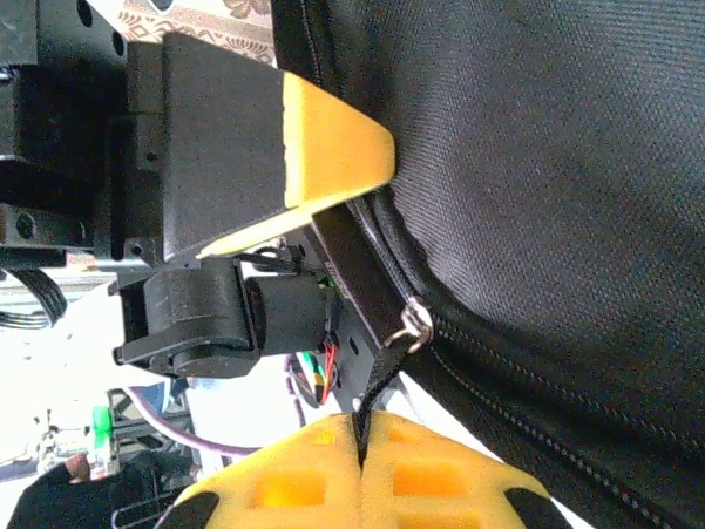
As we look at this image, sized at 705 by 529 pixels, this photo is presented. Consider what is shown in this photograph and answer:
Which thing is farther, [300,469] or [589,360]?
[589,360]

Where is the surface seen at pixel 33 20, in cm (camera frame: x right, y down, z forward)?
(-6.8, -5.2, 9.7)

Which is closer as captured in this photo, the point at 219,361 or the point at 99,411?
the point at 219,361

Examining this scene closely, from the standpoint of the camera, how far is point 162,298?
0.953 feet

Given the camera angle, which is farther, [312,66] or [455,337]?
[312,66]

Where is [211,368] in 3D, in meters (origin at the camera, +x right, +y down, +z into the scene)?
(-0.094, 0.069, 0.305)

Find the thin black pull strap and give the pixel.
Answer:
(380, 374)

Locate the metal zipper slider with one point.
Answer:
(414, 324)

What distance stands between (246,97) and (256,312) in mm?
235

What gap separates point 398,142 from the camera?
0.459 ft

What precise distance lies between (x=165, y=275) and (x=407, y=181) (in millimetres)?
214

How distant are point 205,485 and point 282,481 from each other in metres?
0.012

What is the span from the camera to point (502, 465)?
69 millimetres

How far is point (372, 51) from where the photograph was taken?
0.151 m

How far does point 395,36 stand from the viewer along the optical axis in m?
0.140

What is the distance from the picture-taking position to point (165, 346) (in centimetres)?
27.7

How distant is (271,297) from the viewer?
0.335m

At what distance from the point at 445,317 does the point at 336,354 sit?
9.85 inches

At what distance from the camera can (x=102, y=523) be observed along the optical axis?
212.4 centimetres
